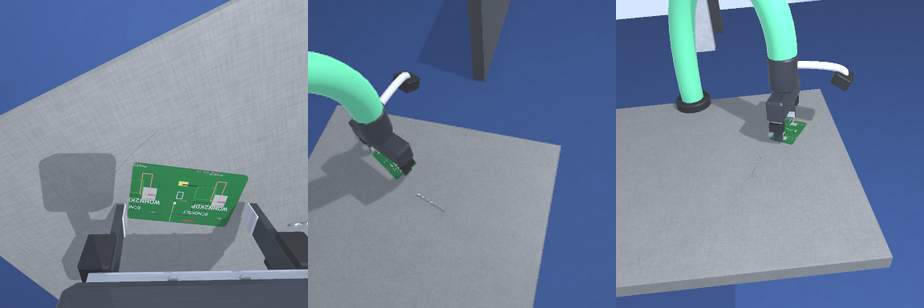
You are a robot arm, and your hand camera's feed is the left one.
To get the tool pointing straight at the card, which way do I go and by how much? Left by 1 millimeter and up by 11 millimeters.
